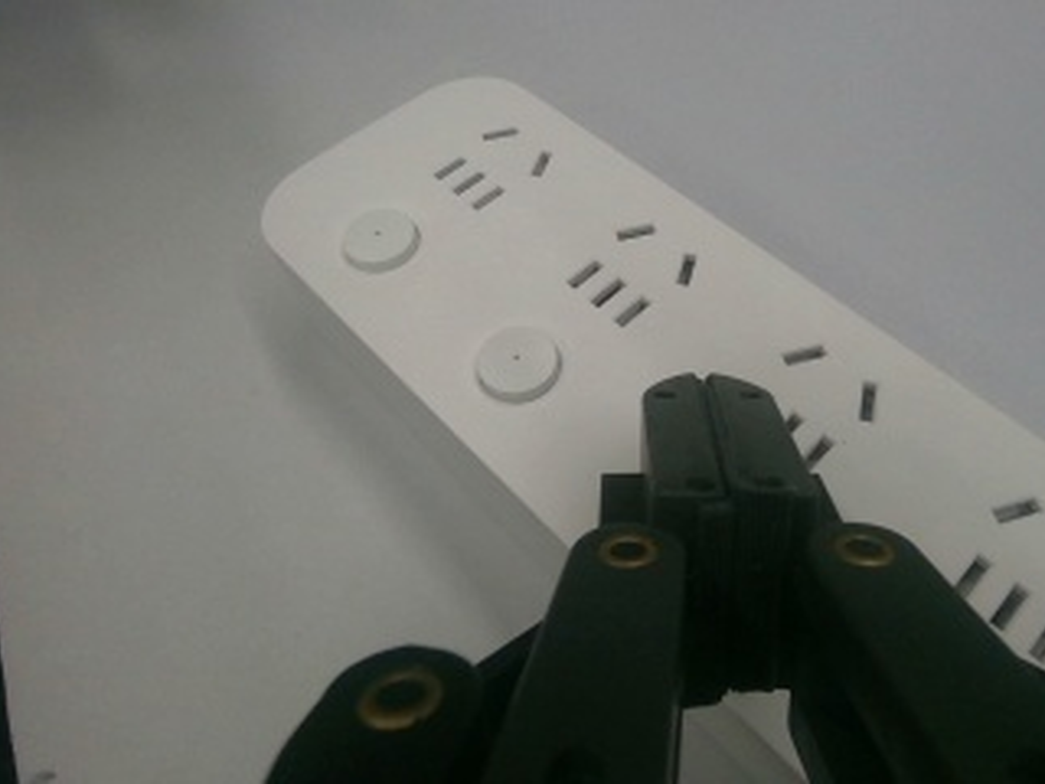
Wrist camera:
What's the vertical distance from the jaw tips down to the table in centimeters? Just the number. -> 3.9
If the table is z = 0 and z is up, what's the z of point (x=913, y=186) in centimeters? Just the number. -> 0.0
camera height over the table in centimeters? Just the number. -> 14.0
